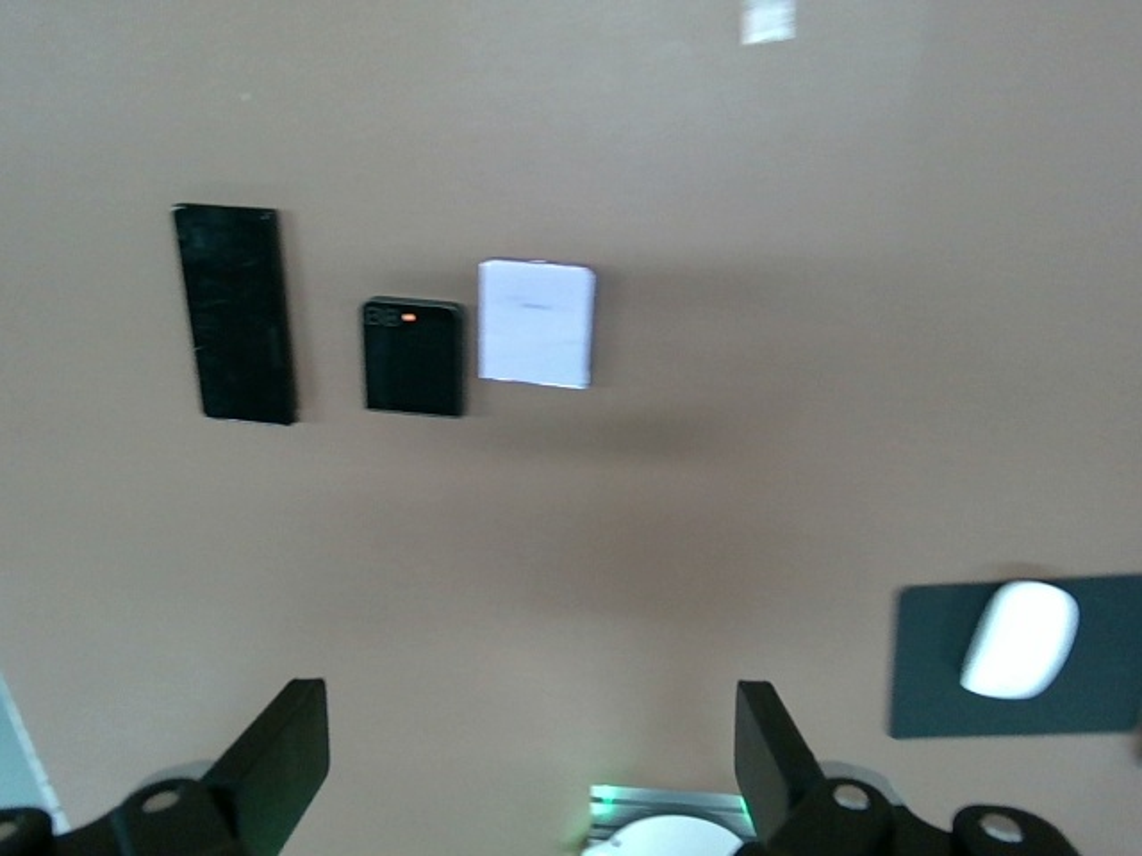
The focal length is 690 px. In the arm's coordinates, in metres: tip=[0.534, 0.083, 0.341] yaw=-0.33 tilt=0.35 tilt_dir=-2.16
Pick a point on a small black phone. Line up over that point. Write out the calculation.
Small black phone: pixel (413, 353)
Spot straight below the gripper: (607, 315)
Error right in the image ≈ -0.136 m
Error up in the image ≈ -0.025 m
Image right, in the arm's axes = (cos(yaw), sin(yaw)) = (cos(-0.33), sin(-0.33)) = (0.946, -0.324)
Image up, in the arm's axes = (-sin(yaw), cos(yaw)) = (0.324, 0.946)
Move = error right × image right + error up × image up = -0.136 × (0.946, -0.324) + (-0.025) × (0.324, 0.946) = (-0.137, 0.020) m
New position = tip + move = (0.534, 0.083) + (-0.137, 0.020) = (0.397, 0.103) m
Length of the move = √((-0.137)² + 0.020²) = 0.138 m
Already lined up (within 0.02 m)? 0.138 ≥ 0.02, so no
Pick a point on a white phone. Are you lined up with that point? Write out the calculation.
White phone: pixel (537, 321)
Spot straight below the gripper: (607, 315)
Error right in the image ≈ -0.047 m
Error up in the image ≈ -0.001 m
Image right, in the arm's axes = (cos(yaw), sin(yaw)) = (cos(-0.33), sin(-0.33)) = (0.946, -0.324)
Image up, in the arm's axes = (-sin(yaw), cos(yaw)) = (0.324, 0.946)
Move = error right × image right + error up × image up = -0.047 × (0.946, -0.324) + (-0.001) × (0.324, 0.946) = (-0.045, 0.014) m
New position = tip + move = (0.534, 0.083) + (-0.045, 0.014) = (0.489, 0.097) m
Length of the move = √((-0.045)² + 0.014²) = 0.047 m
Lined up (within 0.02 m)? 0.047 ≥ 0.02, so no
